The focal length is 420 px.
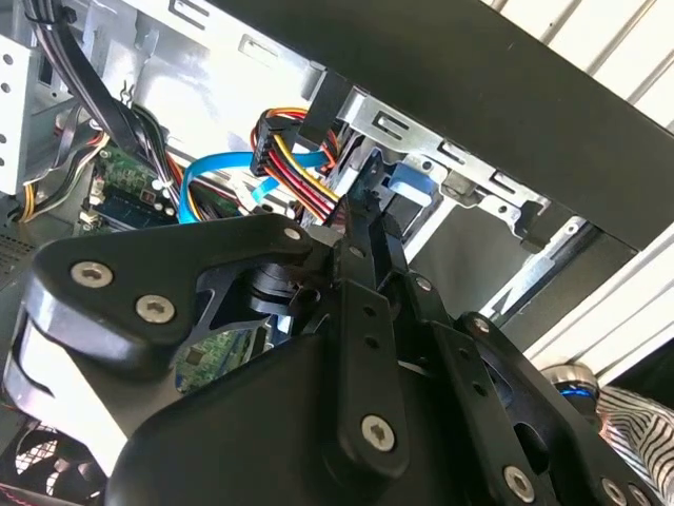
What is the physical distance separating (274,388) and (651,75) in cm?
34.1

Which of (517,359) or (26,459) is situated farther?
(26,459)

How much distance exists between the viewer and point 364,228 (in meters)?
0.139

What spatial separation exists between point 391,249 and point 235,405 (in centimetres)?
8.5

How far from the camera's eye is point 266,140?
0.533ft

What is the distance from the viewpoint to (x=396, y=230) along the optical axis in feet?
0.503

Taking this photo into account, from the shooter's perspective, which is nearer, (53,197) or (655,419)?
(53,197)

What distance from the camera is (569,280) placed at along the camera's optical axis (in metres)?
0.160

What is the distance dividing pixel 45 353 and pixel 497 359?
3.98 inches

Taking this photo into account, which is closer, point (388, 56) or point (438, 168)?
point (388, 56)

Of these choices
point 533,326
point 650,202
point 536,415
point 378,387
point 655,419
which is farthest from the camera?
point 655,419

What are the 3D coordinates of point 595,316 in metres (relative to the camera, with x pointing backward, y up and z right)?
(-0.393, -0.064, 0.247)

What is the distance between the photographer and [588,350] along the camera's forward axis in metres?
0.418

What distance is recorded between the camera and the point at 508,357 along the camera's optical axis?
0.111 m

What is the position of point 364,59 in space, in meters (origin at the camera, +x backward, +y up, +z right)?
(-0.121, 0.055, 0.009)

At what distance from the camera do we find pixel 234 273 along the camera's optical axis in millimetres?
98

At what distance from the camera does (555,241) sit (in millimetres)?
159

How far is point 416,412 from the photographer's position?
0.274ft

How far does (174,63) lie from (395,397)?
0.291 meters

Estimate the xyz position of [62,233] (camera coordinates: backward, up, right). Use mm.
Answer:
(-345, 14, -228)

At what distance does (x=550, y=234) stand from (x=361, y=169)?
7.6 centimetres

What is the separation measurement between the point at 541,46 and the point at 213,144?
25.4 cm

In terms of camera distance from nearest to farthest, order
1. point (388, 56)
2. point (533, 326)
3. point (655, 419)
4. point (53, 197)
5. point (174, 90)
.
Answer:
point (388, 56) < point (533, 326) < point (174, 90) < point (53, 197) < point (655, 419)
